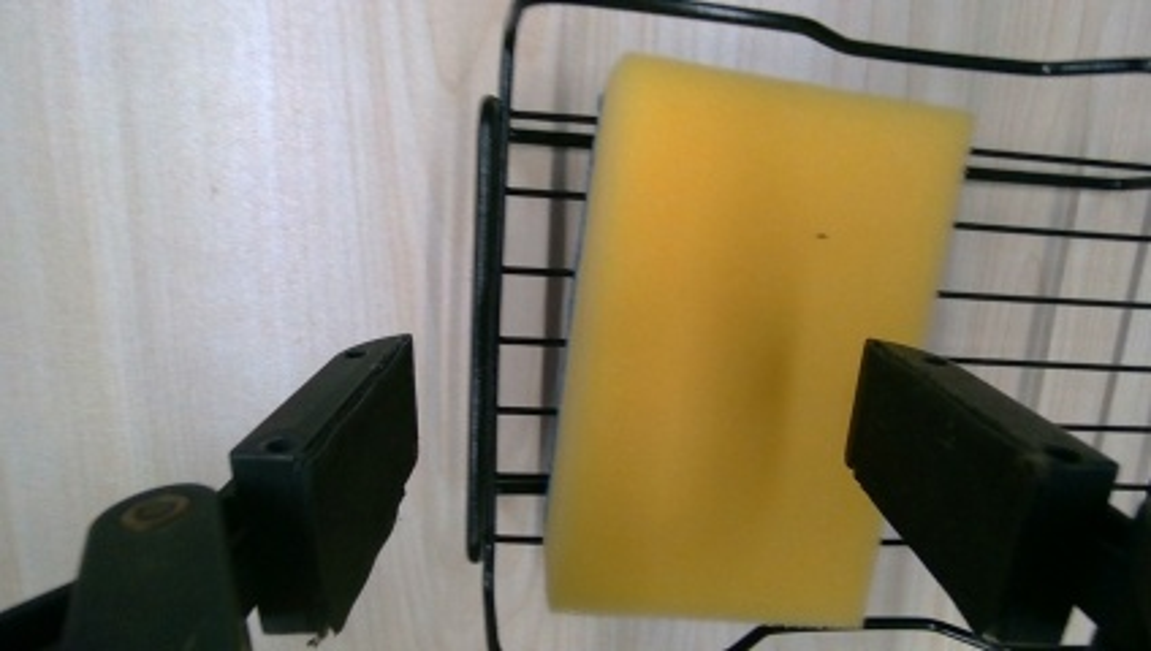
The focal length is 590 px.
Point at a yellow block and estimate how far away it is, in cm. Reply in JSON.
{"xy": [777, 183], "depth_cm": 10.9}
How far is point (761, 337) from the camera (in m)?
0.114
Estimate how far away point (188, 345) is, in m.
0.171
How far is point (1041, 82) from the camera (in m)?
0.181
